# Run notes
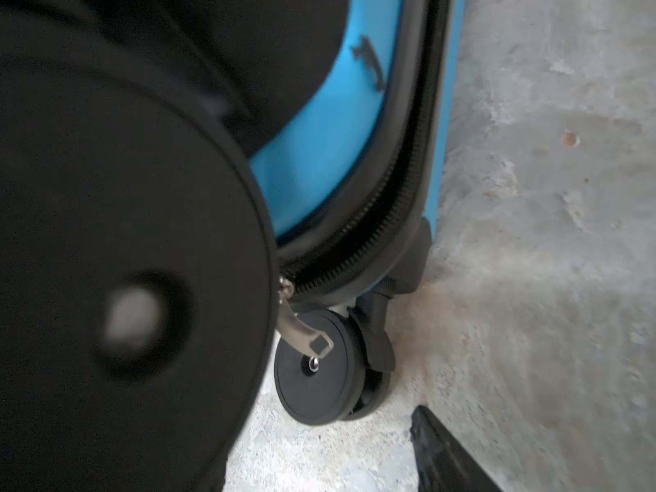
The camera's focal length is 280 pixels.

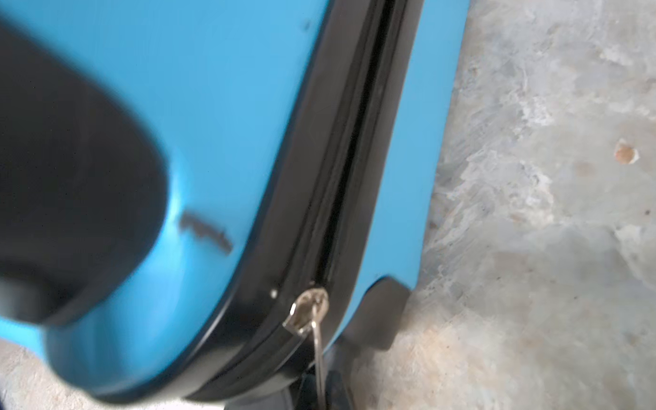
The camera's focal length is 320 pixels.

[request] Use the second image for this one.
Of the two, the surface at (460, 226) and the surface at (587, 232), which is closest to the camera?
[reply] the surface at (587, 232)
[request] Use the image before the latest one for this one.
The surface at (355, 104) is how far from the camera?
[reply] 69 millimetres
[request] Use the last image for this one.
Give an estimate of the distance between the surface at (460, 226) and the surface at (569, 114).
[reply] 74 millimetres
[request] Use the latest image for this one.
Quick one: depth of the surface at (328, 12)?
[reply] 73 millimetres
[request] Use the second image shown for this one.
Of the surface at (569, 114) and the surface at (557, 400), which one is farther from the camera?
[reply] the surface at (569, 114)
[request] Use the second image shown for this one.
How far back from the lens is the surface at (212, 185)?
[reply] 61 millimetres
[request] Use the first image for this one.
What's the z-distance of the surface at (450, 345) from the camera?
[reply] 160 millimetres
